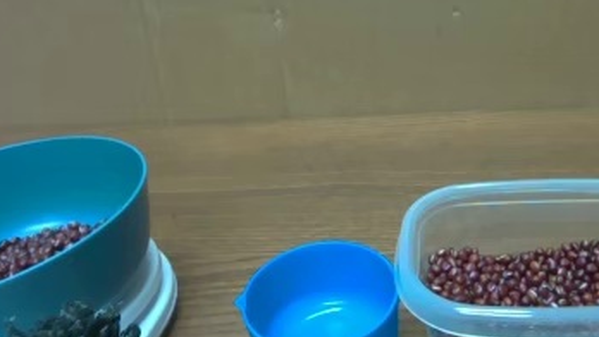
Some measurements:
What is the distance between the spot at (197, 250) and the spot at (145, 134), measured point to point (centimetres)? I get 26.1 centimetres.
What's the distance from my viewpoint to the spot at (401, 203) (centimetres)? The spot at (401, 203) sits about 46.0 centimetres away.
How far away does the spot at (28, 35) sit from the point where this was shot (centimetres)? Maybe 67.5 centimetres.
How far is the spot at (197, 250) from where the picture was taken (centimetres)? That's 44.9 centimetres.
